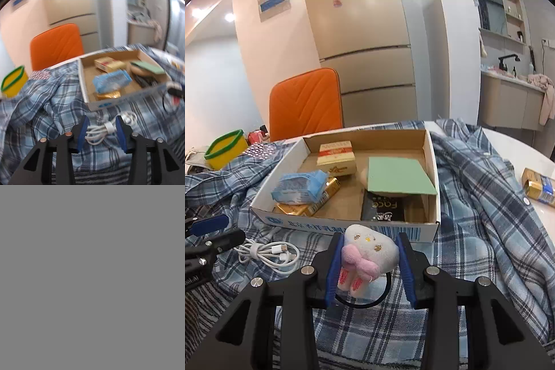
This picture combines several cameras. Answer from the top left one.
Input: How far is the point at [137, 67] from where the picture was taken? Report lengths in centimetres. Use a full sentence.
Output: The camera depth at the point at [137, 67] is 21.5 cm.
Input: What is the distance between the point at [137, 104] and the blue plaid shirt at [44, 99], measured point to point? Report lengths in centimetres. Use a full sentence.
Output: The point at [137, 104] and the blue plaid shirt at [44, 99] are 23.1 cm apart.
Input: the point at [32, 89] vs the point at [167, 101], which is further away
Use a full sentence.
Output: Looking at the point at [32, 89] and the point at [167, 101], the one further back is the point at [32, 89].
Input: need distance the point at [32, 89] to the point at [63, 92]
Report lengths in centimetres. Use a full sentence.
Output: The actual distance between the point at [32, 89] and the point at [63, 92] is close to 11.0 cm.
